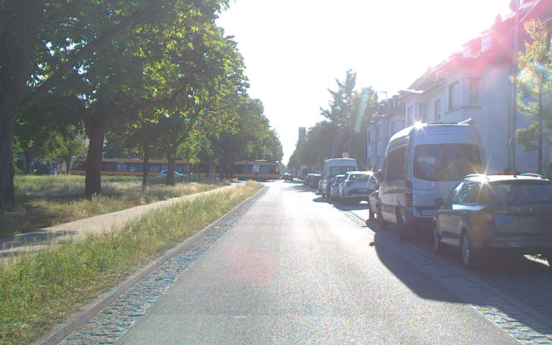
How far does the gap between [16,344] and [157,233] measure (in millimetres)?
8569

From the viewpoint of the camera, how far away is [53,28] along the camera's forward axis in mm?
19257

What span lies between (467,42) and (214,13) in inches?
1049

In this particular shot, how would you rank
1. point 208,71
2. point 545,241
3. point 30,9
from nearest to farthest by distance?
1. point 545,241
2. point 30,9
3. point 208,71

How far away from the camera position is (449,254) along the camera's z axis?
1407 cm

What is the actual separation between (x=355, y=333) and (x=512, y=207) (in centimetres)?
524

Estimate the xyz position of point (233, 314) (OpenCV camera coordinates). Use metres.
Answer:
(-0.45, 1.43, 7.78)

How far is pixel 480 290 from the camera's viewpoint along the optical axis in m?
9.69

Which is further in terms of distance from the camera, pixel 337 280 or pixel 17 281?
pixel 337 280

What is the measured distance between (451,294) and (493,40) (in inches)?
1317

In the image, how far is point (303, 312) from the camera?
780 centimetres

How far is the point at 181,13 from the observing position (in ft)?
73.8

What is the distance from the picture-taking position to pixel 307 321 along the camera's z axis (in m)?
7.32

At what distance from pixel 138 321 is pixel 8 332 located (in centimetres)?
135

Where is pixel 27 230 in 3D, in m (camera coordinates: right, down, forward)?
(-5.63, 1.24, 16.82)

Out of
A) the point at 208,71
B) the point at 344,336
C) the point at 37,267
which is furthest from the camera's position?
the point at 208,71

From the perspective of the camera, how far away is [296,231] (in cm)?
1945

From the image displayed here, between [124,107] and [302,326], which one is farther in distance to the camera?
[124,107]

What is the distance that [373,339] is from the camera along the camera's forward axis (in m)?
6.64

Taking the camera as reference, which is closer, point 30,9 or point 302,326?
point 302,326

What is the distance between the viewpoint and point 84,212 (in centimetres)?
2226

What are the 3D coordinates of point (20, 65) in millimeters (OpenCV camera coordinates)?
(-7004, -2794, 20309)

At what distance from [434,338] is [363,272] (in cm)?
431
